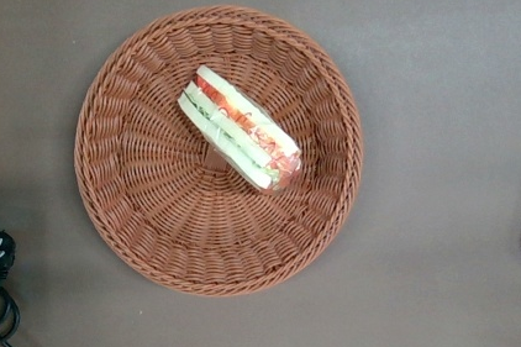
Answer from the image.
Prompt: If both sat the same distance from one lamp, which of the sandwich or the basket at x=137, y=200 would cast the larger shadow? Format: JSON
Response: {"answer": "the basket"}

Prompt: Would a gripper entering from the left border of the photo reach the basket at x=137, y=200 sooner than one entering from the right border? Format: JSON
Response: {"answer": "yes"}

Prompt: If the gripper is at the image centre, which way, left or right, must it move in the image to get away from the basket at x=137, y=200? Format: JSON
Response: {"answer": "right"}

